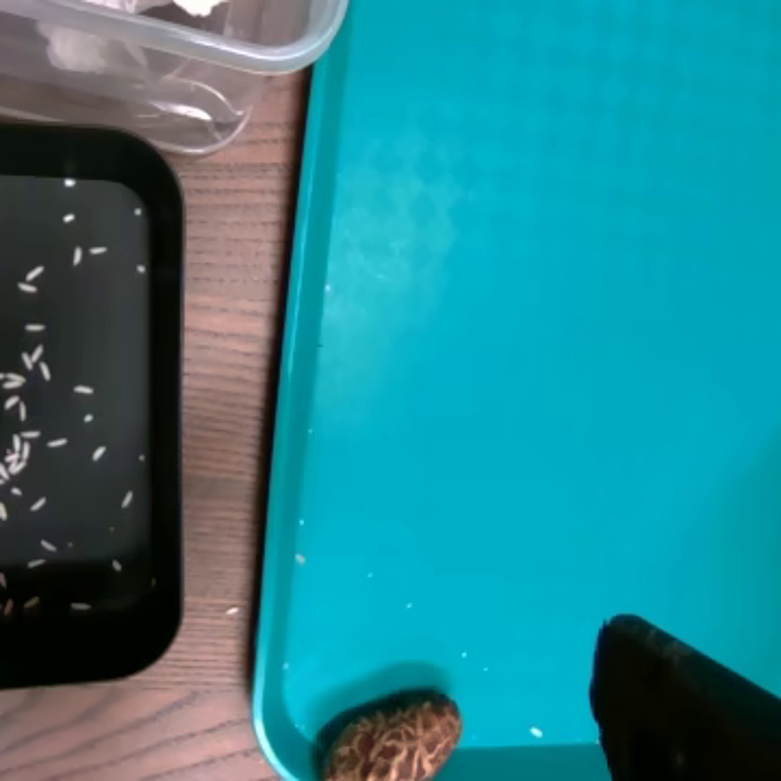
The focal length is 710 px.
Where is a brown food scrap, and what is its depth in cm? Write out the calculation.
Pixel: (393, 747)
Edge pixels: (339, 737), (458, 737)
Span in pixels = 458 − 339 = 119 px
Actual span ≈ 5.0 cm
Depth = focal length × actual span / span in pixels = 710 × 5.0 / 119 = 29.8 cm
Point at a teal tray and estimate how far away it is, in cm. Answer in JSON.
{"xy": [621, 183], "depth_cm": 30.8}
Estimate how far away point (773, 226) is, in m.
0.33
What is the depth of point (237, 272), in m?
0.28
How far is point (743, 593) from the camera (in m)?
0.34
